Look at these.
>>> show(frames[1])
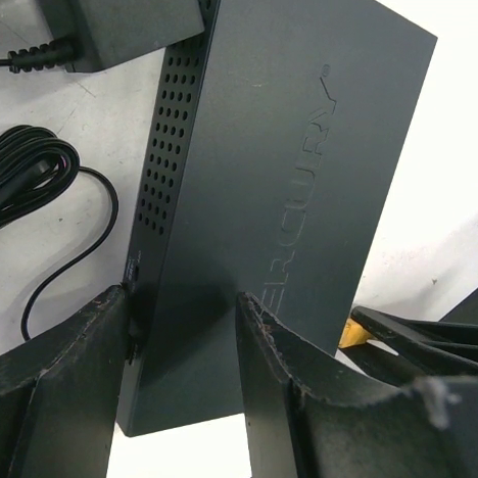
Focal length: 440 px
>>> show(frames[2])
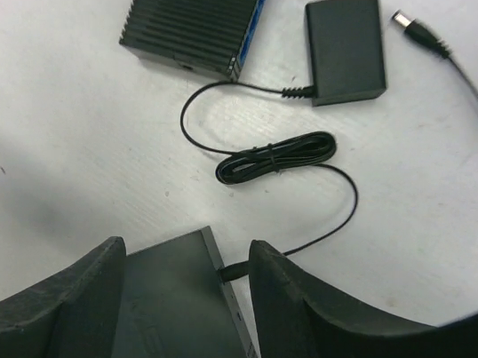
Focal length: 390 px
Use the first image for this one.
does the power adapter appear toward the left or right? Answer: left
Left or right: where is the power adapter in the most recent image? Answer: right
